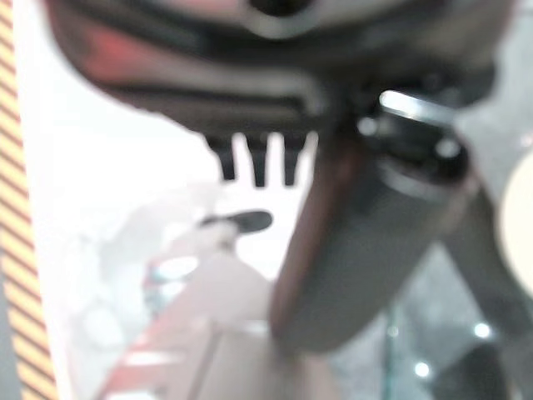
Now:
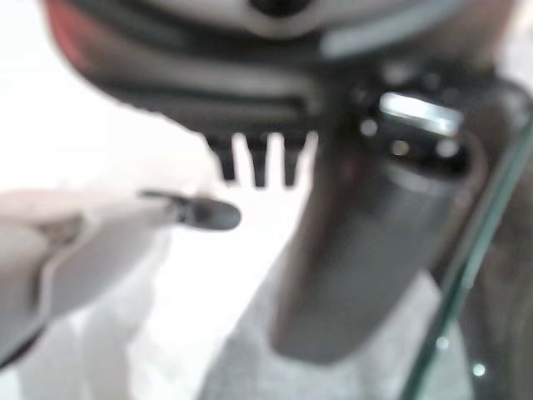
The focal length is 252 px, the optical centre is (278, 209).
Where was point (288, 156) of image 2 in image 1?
on the gripper
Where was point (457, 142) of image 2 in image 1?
on the gripper
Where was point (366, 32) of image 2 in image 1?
on the gripper
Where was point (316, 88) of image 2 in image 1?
on the gripper
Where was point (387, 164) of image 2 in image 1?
on the gripper
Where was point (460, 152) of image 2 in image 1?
on the gripper
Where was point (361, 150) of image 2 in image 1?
on the gripper
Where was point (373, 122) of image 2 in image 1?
on the gripper
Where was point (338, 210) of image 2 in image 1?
on the gripper
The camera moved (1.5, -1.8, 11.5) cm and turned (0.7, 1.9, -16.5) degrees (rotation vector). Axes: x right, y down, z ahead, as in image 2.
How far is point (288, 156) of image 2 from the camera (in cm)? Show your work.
Same point in image 1: it moves with the camera, so can't triangulate
Depth by eye ≈ 11.7 cm
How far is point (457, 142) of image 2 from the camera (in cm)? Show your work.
Same point in image 1: it moves with the camera, so can't triangulate
Depth by eye ≈ 5.2 cm
